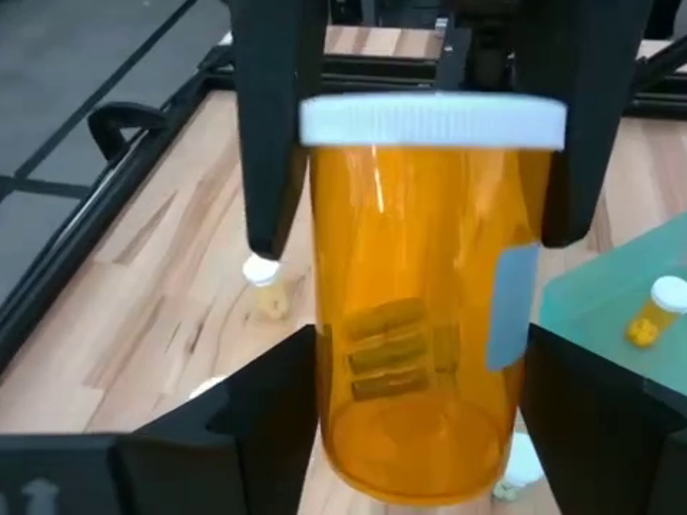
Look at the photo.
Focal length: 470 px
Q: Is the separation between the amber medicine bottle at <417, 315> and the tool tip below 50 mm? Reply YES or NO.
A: YES
